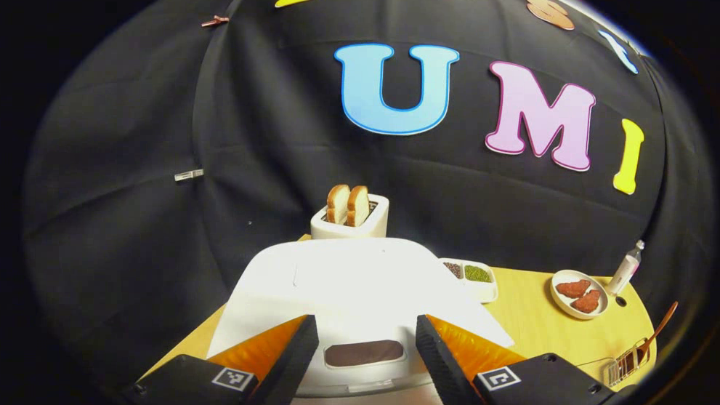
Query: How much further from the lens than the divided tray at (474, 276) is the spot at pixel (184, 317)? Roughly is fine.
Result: ~11 centimeters
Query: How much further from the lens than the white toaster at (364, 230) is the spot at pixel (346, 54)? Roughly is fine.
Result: ~11 centimeters
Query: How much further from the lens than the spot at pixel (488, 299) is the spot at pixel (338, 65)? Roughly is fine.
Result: ~15 centimeters
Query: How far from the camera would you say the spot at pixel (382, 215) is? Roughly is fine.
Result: ~49 centimeters
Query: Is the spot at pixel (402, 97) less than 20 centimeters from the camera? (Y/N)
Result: N
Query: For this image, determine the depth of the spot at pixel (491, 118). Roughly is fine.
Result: ~49 centimeters
